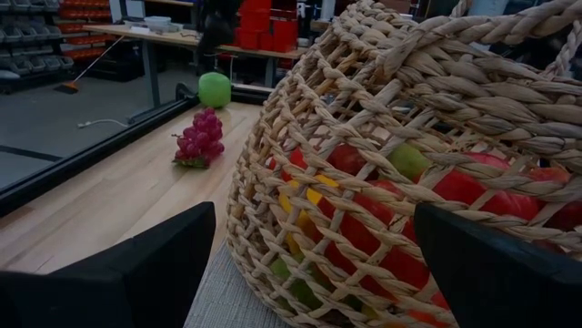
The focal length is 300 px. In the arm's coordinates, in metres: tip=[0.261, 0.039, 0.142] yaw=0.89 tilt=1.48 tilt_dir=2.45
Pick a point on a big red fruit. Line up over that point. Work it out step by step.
Big red fruit: at (459, 188)
Going straight down, the gripper lands: below the picture
Gap right in the picture ~ 0.066 m
Gap up in the picture ~ 0.026 m
Picture right, in the arm's axes = (cos(yaw), sin(yaw)) = (cos(0.89), sin(0.89)) = (0.629, 0.777)
Picture up, in the arm's axes = (-sin(yaw), cos(yaw)) = (-0.777, 0.629)
Move = gap right * picture right + gap up * picture up = 0.066 * (0.629, 0.777) + 0.026 * (-0.777, 0.629) = (0.021, 0.068) m
New position = tip + move = (0.261, 0.039) + (0.021, 0.068) = (0.282, 0.107) m
Length of the move = sqrt(0.021**2 + 0.068**2) = 0.071 m
Lined up before moving (within 0.02 m)? 0.071 >= 0.02, so no
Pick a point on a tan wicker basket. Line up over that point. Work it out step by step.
Tan wicker basket: at (385, 64)
Going straight down, the gripper lands: below the picture
Gap right in the picture ~ 0.028 m
Gap up in the picture ~ 0.056 m
Picture right, in the arm's axes = (cos(yaw), sin(yaw)) = (cos(0.89), sin(0.89)) = (0.629, 0.777)
Picture up, in the arm's axes = (-sin(yaw), cos(yaw)) = (-0.777, 0.629)
Move = gap right * picture right + gap up * picture up = 0.028 * (0.629, 0.777) + 0.056 * (-0.777, 0.629) = (-0.026, 0.057) m
New position = tip + move = (0.261, 0.039) + (-0.026, 0.057) = (0.235, 0.096) m
Length of the move = sqrt((-0.026)**2 + 0.057**2) = 0.063 m
Lined up before moving (within 0.02 m)? 0.063 >= 0.02, so no
